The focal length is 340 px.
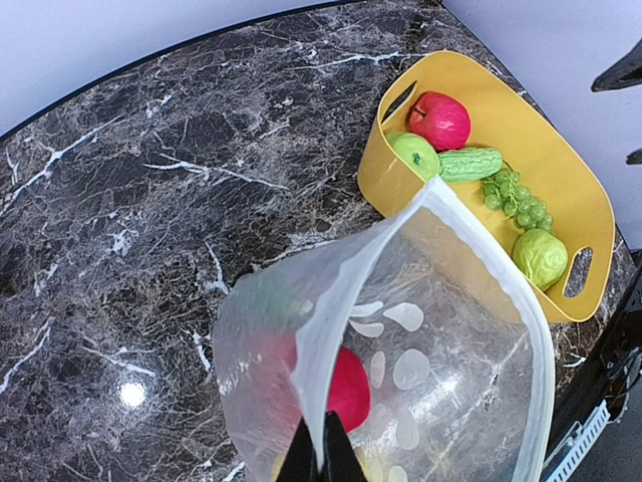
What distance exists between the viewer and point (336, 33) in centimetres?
47.5

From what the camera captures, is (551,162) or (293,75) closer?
(551,162)

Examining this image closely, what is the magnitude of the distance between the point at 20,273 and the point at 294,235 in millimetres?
325

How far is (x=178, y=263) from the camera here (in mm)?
332

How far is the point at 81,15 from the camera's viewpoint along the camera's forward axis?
0.301 metres

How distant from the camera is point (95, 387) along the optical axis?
279 millimetres

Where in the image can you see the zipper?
[345,301]

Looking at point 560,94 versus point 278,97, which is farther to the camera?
point 560,94

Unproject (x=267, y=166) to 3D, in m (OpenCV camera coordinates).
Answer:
(-0.051, -0.086, 0.382)

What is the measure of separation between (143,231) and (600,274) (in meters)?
0.513

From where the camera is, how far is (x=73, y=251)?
1.032 feet

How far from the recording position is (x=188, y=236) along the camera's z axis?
0.343 meters

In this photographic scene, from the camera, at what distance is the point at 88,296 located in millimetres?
305

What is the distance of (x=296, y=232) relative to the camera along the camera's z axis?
36.3 cm

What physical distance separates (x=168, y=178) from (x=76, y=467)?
1.104 ft

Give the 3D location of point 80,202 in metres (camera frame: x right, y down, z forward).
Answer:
(-0.265, -0.046, 0.332)

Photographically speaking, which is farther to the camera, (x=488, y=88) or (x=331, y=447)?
(x=488, y=88)

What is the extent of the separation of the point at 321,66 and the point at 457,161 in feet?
0.756
